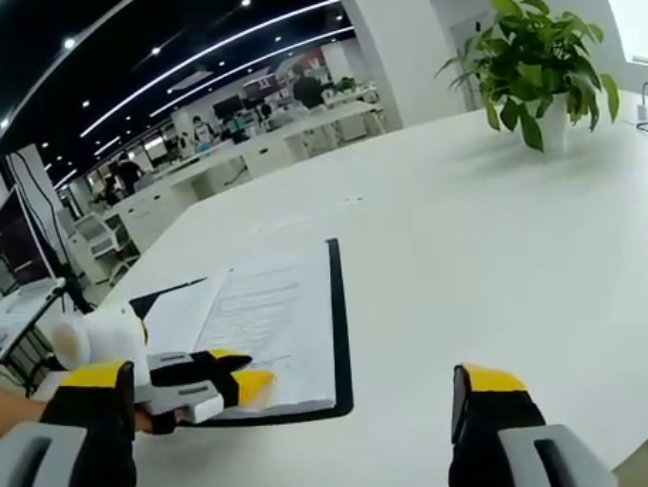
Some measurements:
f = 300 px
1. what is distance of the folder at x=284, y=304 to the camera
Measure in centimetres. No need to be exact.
39
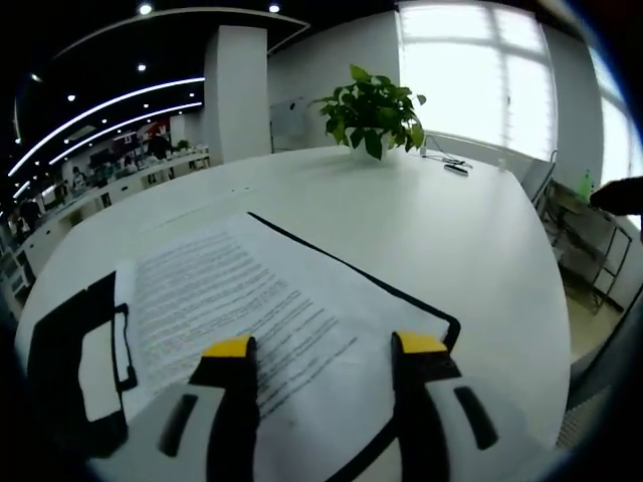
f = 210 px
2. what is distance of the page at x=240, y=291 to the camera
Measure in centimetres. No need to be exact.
16
